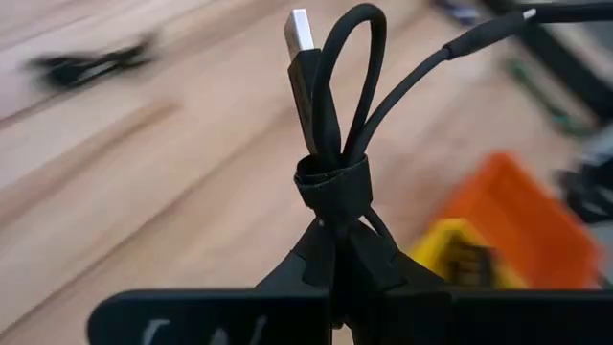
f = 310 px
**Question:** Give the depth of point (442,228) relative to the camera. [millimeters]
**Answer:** 280 millimeters

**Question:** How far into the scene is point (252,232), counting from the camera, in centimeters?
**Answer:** 30 centimeters

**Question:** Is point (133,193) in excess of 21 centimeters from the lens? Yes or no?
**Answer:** yes

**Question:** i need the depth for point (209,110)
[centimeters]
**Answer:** 32 centimeters

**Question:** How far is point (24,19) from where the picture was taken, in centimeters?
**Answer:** 29 centimeters

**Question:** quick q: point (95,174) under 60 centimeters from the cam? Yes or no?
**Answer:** yes

